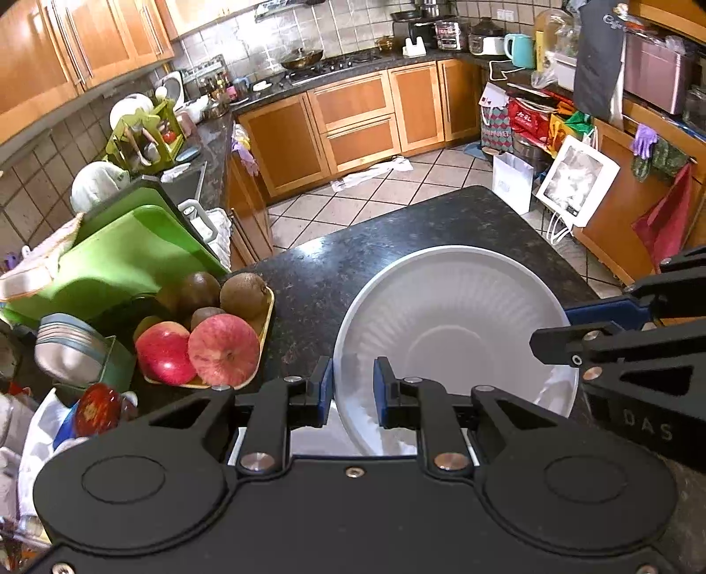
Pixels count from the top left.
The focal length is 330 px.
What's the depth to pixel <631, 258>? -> Roughly 1.3 meters
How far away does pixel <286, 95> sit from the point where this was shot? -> Roughly 2.0 meters
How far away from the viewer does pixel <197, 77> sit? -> Roughly 2.0 meters
